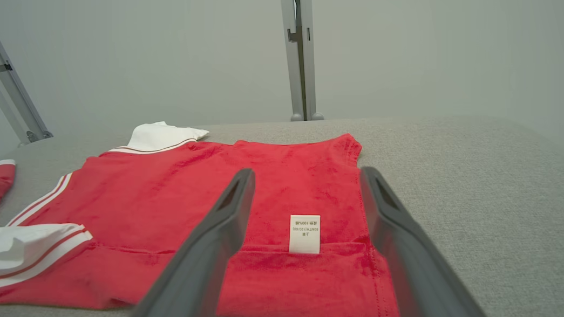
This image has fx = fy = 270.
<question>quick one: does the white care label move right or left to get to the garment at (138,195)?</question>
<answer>left</answer>
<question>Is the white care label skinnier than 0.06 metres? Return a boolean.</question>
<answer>True</answer>
